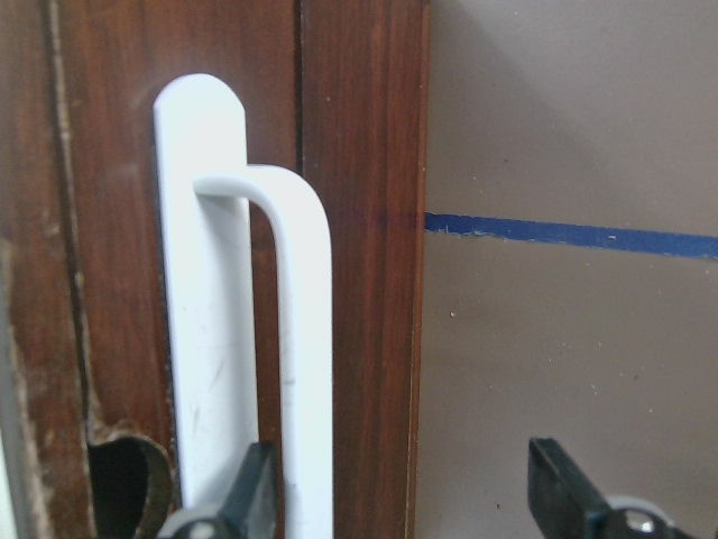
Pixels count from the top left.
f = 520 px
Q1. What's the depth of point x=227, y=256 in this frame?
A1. Around 13.5 cm.

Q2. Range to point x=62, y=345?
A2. Around 10.4 cm.

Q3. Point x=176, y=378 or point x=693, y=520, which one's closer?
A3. Point x=176, y=378.

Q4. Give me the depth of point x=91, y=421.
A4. Around 11.2 cm.

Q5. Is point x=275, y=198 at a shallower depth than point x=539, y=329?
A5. Yes.

